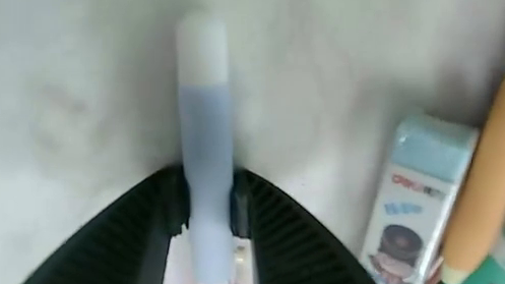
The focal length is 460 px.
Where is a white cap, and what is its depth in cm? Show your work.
Pixel: (202, 42)
Edge pixels: (200, 11), (204, 84)
Span in pixels = √((204 - 200)² + (84 - 11)²) = 73 px
True span ≈ 1.9 cm
Distance = focal length × true span / span in pixels = 460 × 1.9 / 73 = 12.0 cm
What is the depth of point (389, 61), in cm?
13.5
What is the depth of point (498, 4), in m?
0.13
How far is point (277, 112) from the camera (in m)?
0.14
